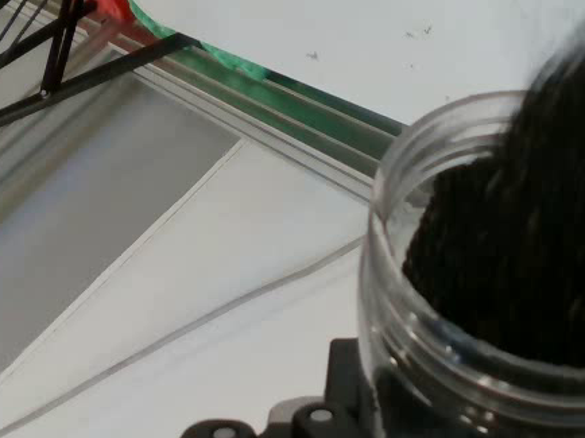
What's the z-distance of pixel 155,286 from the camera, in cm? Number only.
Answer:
85.9
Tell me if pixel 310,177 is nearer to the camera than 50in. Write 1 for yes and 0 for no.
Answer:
1
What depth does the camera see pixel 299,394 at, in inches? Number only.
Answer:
27.5
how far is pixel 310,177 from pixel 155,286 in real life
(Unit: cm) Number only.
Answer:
19.8
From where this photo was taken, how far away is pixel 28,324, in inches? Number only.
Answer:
35.4
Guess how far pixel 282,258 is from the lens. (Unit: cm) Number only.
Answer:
80.8
